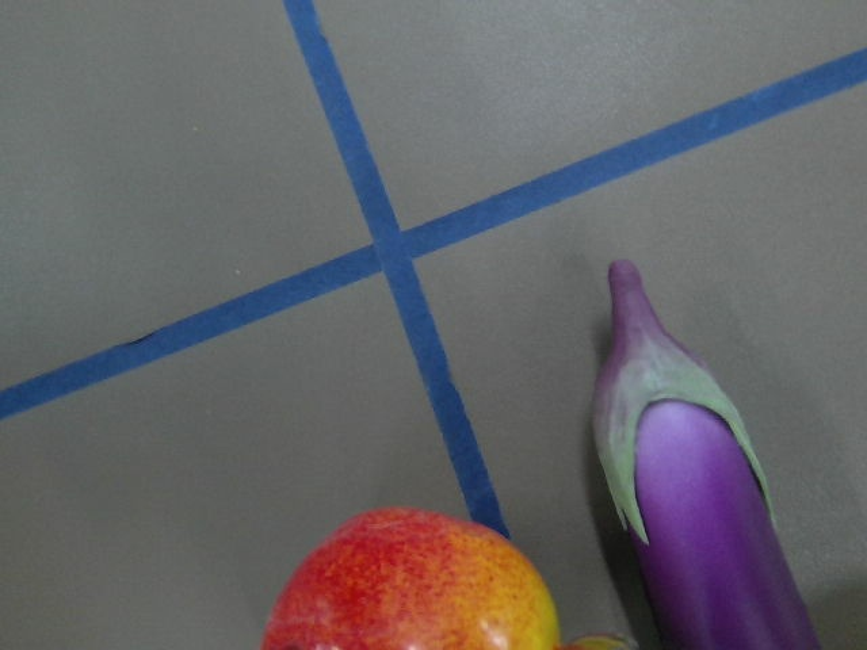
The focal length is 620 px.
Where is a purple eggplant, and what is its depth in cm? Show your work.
Pixel: (713, 530)
Edge pixels: (612, 495), (750, 442)
Size in pixels = √((750 − 612)² + (495 − 442)²) = 148 px
Physical size ≈ 3.9 cm
Distance = focal length × physical size / size in pixels = 620 × 3.9 / 148 = 16.3 cm
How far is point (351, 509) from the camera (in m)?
0.204
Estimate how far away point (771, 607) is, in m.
0.156
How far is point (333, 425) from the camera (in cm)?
20.7
